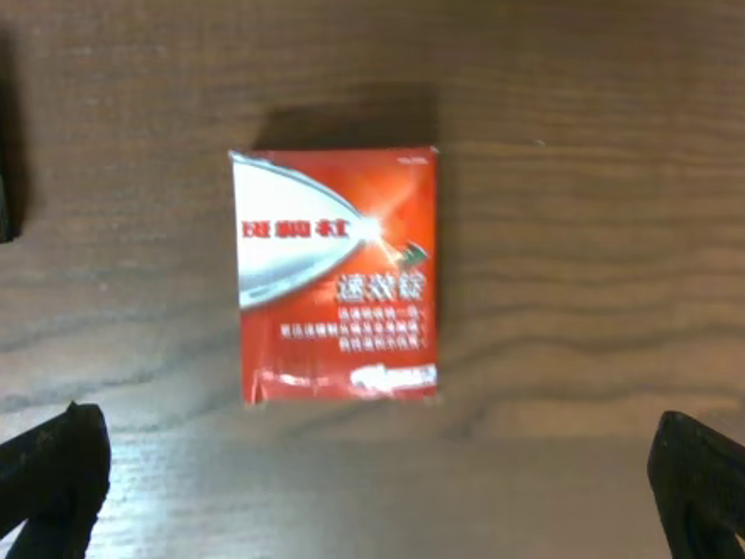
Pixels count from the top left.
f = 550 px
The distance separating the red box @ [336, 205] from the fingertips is 102mm.
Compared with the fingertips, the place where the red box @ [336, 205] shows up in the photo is higher.
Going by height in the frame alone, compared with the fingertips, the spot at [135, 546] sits lower.
